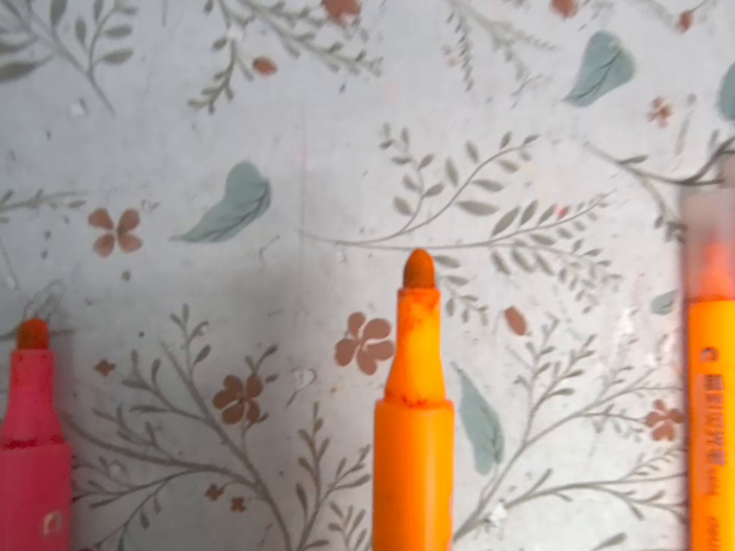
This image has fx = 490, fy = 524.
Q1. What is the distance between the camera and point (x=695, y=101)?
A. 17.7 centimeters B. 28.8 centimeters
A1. A

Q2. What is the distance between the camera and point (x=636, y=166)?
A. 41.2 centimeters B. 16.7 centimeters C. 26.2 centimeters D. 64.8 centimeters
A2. B

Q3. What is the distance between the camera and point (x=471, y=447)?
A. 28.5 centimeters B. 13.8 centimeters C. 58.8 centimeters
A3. B

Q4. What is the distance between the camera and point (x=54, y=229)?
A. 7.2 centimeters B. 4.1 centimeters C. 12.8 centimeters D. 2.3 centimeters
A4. C

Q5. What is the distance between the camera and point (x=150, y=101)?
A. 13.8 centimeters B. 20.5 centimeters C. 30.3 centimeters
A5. A

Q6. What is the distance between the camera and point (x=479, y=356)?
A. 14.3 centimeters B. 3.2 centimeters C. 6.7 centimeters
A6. A

